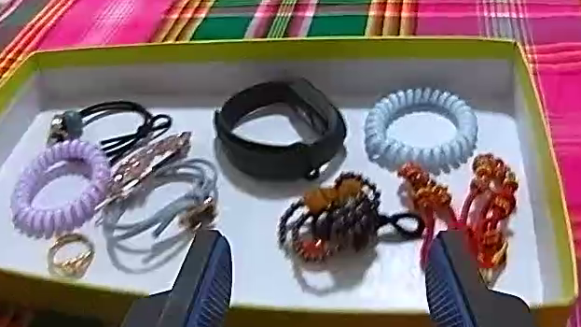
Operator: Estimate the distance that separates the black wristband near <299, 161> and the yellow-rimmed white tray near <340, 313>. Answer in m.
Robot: Around 0.090 m
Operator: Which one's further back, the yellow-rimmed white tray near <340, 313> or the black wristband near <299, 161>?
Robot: The black wristband
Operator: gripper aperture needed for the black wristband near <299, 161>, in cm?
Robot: Around 5.8 cm
